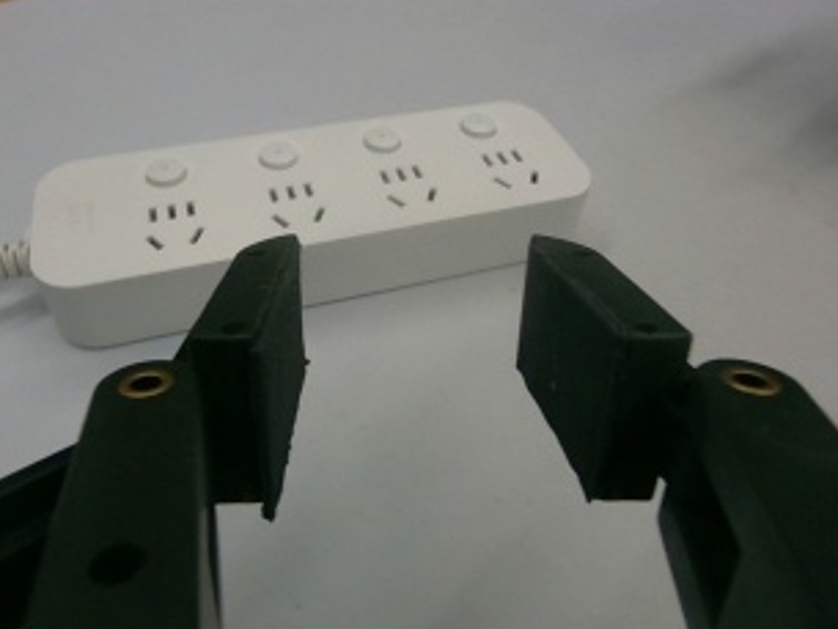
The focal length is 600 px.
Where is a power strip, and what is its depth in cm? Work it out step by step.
Position in the image: (410, 196)
Endpoints: (30, 265), (574, 156)
Apparent span = sqrt((574 - 30)^2 + (265 - 156)^2) = 555 px
Real span: about 20.0 cm
Distance from the camera = focal length * real span / apparent span = 600 * 20.0 / 555 = 21.6 cm
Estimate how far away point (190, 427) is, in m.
0.068
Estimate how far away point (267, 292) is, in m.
0.089
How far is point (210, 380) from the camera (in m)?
0.080
